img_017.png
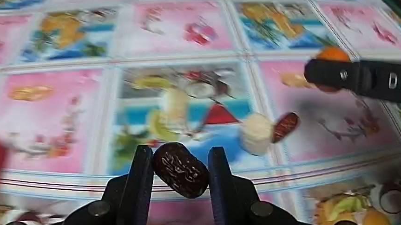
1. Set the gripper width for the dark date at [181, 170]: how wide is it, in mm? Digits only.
17
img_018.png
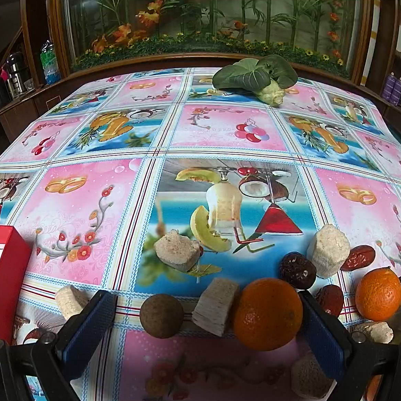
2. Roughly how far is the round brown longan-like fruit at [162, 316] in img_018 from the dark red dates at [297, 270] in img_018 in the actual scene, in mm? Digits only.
77
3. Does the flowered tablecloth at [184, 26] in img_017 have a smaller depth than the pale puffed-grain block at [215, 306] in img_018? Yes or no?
no
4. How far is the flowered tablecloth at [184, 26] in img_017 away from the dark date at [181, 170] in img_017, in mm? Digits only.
274
